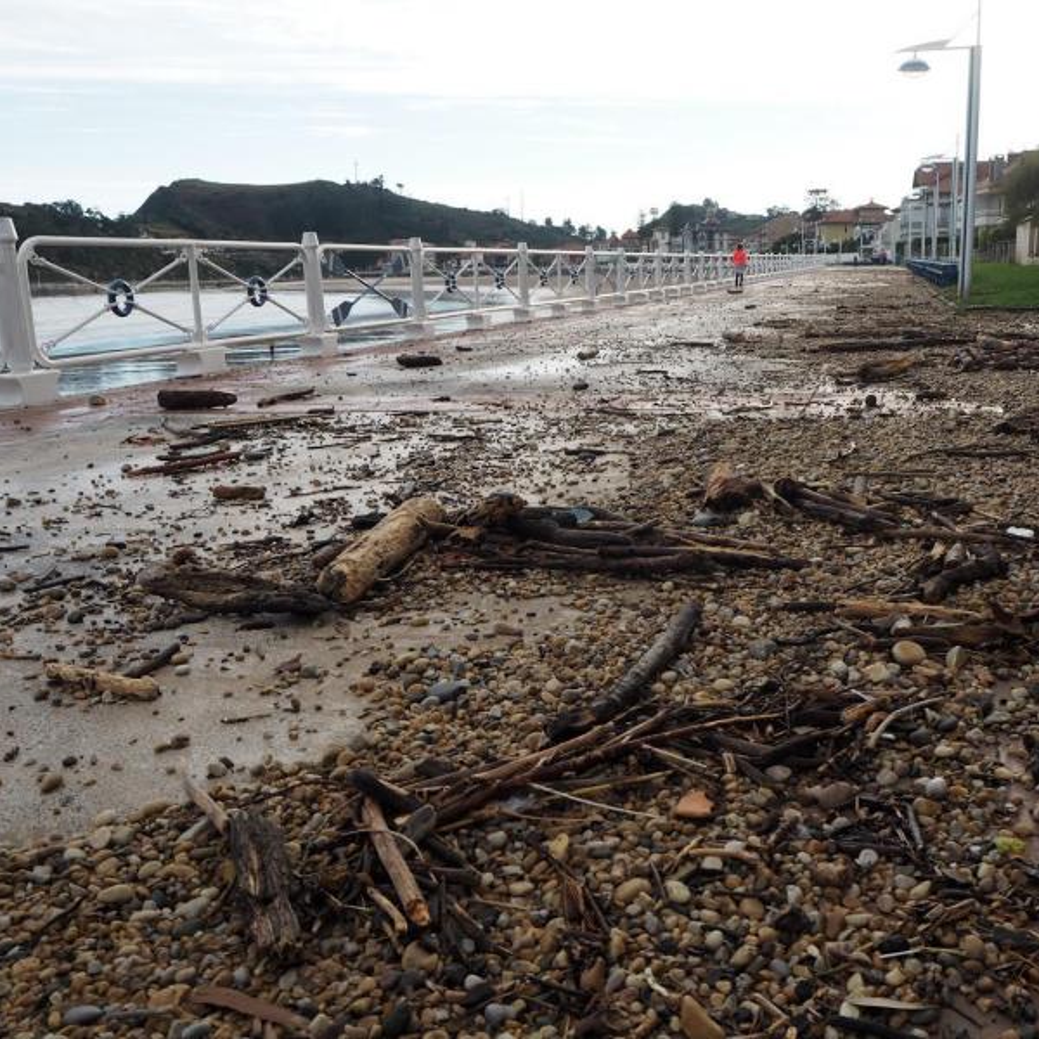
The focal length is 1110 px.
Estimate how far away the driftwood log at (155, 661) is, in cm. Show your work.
Edges: (123, 675), (180, 643)
Real span ≈ 19.8 cm
Span in pixels = √((180 - 123)² + (675 - 643)²) = 65 px
Distance = focal length · real span / span in pixels = 1110 · 19.8 / 65 = 338.1 cm
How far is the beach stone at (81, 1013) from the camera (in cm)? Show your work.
Edges: (63, 1015), (103, 1015)
Real span ≈ 7.0 cm
Span in pixels = 103 - 63 = 40 px
Distance = focal length · real span / span in pixels = 1110 · 7.0 / 40 = 194.2 cm
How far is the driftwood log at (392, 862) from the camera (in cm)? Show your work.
Edges: (365, 798), (424, 927)
Real span ≈ 28.9 cm
Span in pixels = √((424 - 365)² + (927 - 798)²) = 142 px
Distance = focal length · real span / span in pixels = 1110 · 28.9 / 142 = 225.9 cm
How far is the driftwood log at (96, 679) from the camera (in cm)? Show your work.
Edges: (45, 673), (161, 692)
Real span ≈ 33.9 cm
Span in pixels = √((161 - 45)² + (692 - 673)²) = 118 px
Distance = focal length · real span / span in pixels = 1110 · 33.9 / 118 = 318.9 cm
